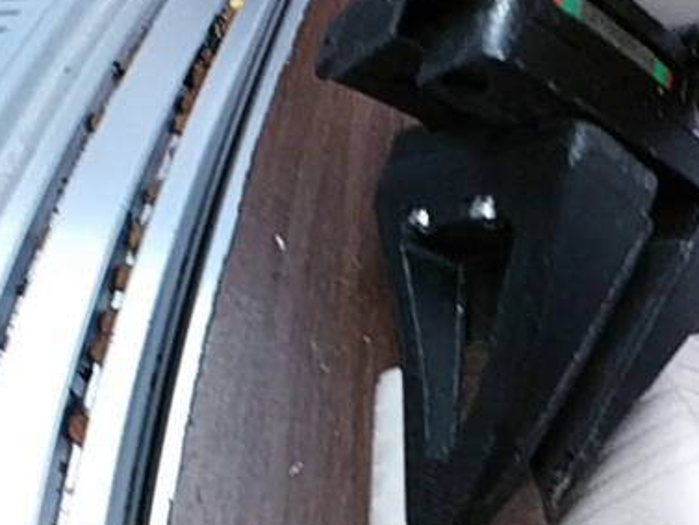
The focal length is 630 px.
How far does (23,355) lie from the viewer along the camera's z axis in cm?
15.0

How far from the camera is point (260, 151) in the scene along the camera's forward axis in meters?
0.194

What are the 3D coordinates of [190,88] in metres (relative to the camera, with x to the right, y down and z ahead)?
(-0.057, -0.061, 0.213)

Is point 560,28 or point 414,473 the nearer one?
point 560,28

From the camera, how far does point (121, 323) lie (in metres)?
0.158

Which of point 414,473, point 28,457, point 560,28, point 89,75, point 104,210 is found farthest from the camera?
point 89,75

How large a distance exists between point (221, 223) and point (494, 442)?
0.351 ft

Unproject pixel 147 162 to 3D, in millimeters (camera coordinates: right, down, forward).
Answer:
(-63, -31, 189)

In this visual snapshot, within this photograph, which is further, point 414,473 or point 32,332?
point 32,332

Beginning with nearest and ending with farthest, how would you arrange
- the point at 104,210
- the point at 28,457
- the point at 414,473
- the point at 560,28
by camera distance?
1. the point at 560,28
2. the point at 414,473
3. the point at 28,457
4. the point at 104,210

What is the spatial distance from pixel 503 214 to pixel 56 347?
117 millimetres

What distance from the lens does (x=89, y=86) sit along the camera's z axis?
0.205 m

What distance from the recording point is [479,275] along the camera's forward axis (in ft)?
0.450

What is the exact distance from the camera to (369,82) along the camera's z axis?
0.401 feet

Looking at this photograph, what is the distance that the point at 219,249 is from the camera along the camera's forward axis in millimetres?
174

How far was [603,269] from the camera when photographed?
0.318 feet

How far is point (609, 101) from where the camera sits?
0.091 m

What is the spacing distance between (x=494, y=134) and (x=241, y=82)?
0.130 meters

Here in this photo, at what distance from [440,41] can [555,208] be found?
0.105 ft

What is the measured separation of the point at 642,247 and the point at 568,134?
2.4 cm

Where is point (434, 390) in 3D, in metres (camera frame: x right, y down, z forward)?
(0.017, 0.025, 0.122)

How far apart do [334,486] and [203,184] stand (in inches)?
3.86

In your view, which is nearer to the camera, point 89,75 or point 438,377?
point 438,377
